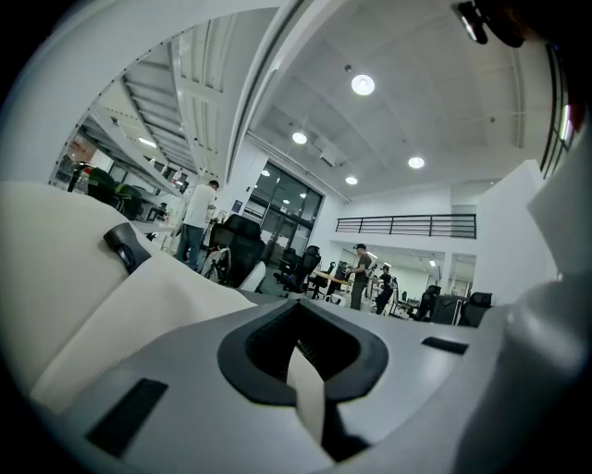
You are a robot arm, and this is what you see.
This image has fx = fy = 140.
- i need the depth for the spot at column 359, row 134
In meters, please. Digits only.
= 4.300
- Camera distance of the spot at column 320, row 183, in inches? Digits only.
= 274.4
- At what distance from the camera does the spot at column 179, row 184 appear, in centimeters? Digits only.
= 394.1
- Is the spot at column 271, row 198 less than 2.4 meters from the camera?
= No.
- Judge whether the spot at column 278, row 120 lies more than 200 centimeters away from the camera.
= Yes.
